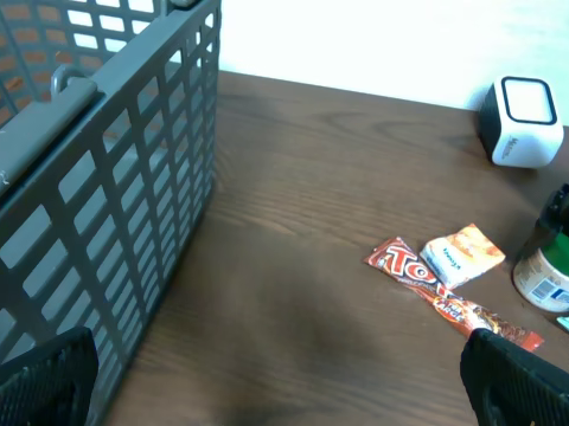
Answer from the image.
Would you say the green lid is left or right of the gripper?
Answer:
right
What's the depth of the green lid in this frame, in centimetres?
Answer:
35.5
